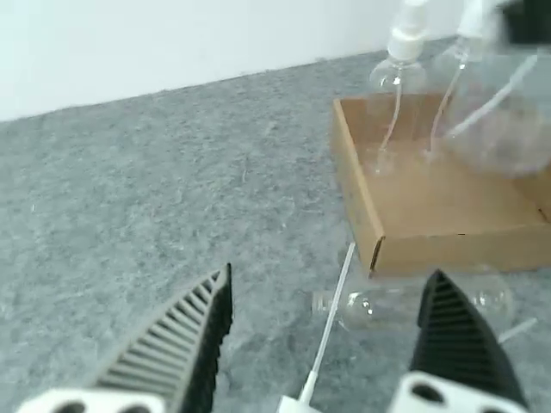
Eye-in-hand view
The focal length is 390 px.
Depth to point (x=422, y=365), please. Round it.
8 centimeters

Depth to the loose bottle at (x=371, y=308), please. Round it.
27 centimeters

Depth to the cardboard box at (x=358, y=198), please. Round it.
30 centimeters

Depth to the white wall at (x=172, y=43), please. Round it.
48 centimeters

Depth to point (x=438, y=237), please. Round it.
25 centimeters

